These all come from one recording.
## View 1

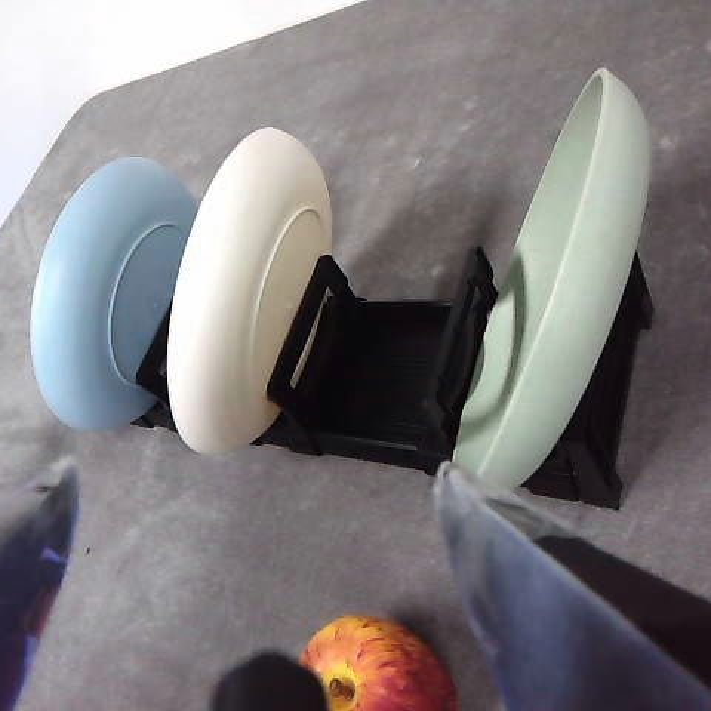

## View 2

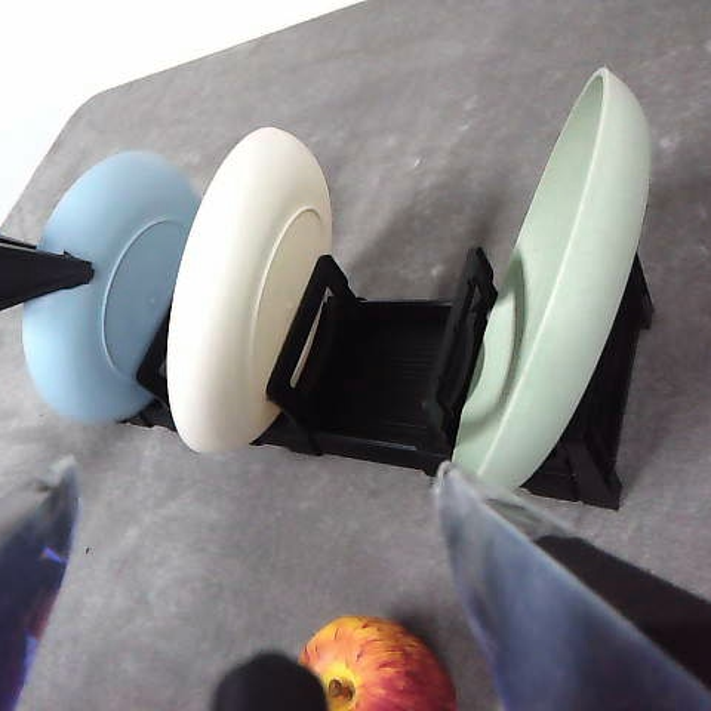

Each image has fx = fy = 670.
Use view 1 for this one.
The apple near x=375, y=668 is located 19.6 centimeters from the end effector's fingertips.
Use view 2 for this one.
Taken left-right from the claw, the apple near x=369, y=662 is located 4.8 centimeters right.
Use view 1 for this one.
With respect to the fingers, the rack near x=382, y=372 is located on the right.
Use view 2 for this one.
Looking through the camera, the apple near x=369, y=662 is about 29.1 centimeters away.
